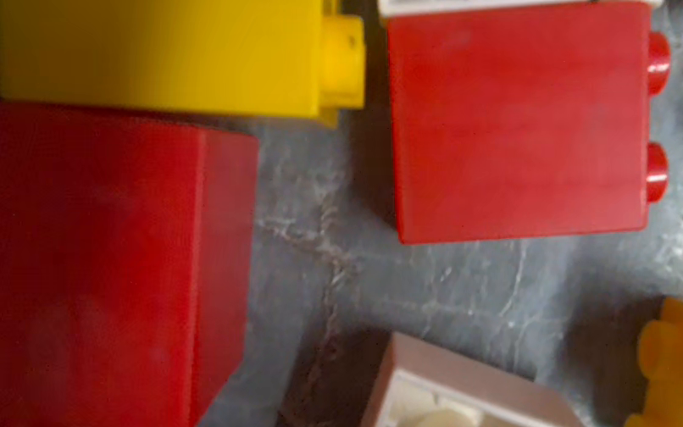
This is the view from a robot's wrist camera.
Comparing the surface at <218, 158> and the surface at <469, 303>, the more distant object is the surface at <469, 303>.
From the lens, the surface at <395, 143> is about 0.086 meters away.
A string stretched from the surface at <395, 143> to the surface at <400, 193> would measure 0.007 meters.
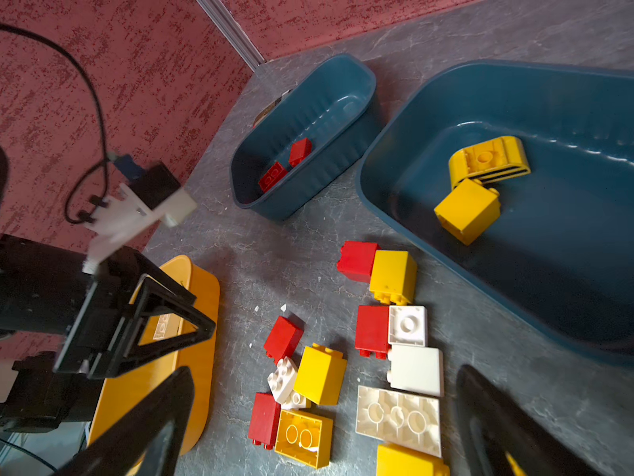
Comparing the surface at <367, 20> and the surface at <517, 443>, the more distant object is the surface at <367, 20>.
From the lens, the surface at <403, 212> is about 0.293 meters away.
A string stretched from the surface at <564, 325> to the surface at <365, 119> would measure 0.259 meters.
